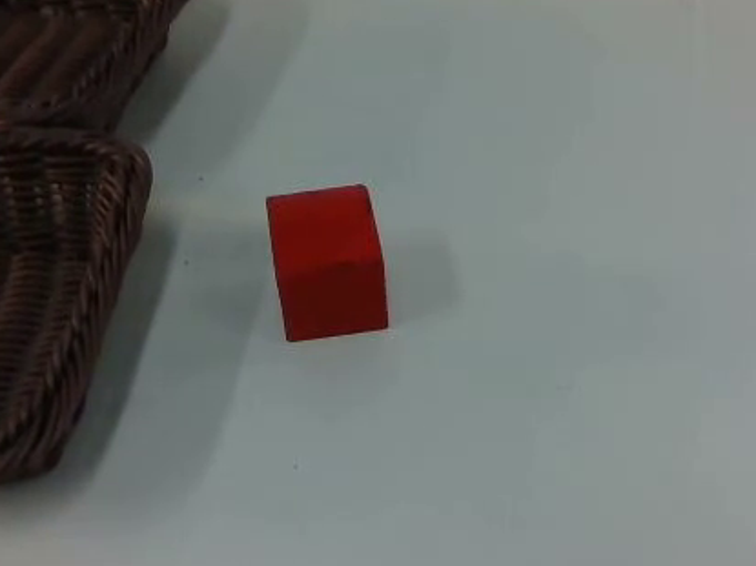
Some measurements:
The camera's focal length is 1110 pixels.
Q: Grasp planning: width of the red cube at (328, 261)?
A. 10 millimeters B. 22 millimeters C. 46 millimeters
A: C
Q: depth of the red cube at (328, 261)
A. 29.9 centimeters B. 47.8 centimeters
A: B
